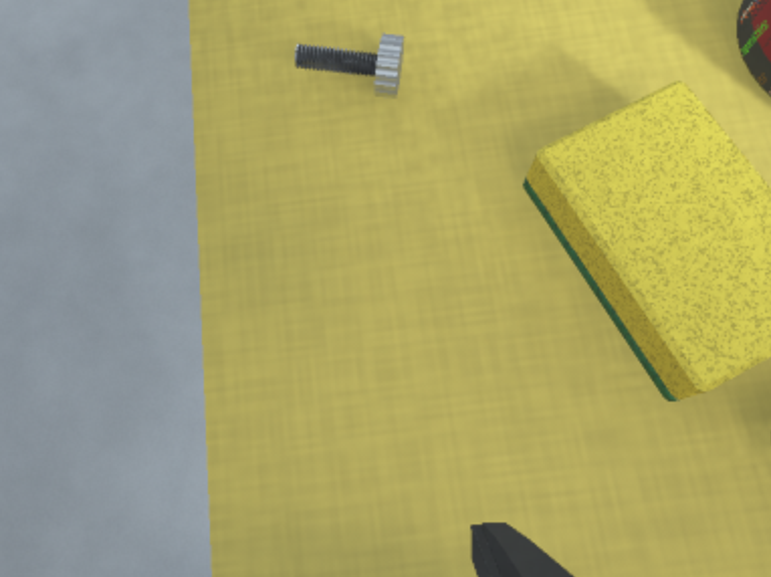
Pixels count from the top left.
| the bolt at pixel (360, 63) relative offset (hand frame) (mm; use signs: + is right and up and forward) | [+27, +110, +162] |
| gripper-frame vertical shift to the sponge (mm; use signs: + is up) | +43 |
| measured fingertip distance to the spot at pixel (150, 539) (mm) | 129 |
